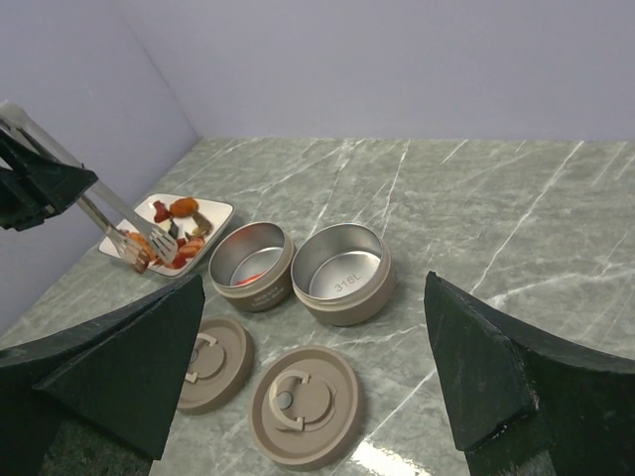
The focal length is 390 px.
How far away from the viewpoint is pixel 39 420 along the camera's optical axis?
2.60 inches

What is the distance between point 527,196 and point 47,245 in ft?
2.681

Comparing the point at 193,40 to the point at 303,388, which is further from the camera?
the point at 193,40

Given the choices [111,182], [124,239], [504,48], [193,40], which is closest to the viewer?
[504,48]

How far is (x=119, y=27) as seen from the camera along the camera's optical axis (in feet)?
2.576

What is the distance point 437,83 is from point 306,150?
0.269m

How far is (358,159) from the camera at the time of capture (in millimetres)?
654

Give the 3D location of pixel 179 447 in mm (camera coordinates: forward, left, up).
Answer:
(407, 153, -223)

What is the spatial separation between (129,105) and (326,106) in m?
0.442

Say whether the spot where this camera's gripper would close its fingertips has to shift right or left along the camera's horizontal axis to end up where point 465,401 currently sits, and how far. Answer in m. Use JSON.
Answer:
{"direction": "right", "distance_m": 0.043}

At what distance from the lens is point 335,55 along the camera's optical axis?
1.987 feet

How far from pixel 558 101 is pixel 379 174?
0.253m

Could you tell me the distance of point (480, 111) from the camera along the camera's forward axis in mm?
552

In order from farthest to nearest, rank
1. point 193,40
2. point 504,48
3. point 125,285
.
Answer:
point 193,40, point 125,285, point 504,48

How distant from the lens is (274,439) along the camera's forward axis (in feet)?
1.211

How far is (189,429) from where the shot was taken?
1.369 feet

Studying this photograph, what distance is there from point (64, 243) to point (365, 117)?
0.622 m

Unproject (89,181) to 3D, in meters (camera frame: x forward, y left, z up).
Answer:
(0.471, 0.286, 0.066)

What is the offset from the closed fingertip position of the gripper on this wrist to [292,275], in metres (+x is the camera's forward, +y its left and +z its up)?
(0.295, 0.032, -0.026)

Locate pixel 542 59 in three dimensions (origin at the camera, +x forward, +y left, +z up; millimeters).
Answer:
(466, -262, 213)

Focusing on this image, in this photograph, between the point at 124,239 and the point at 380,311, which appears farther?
the point at 124,239

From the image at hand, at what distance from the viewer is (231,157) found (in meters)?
0.817

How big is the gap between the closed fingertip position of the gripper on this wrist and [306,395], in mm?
268

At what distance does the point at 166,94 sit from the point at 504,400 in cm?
97.0

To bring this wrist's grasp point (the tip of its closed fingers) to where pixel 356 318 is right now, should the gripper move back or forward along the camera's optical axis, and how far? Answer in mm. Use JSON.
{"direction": "forward", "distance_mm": 270}

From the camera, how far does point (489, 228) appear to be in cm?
46.3

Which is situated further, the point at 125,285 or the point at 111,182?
the point at 111,182
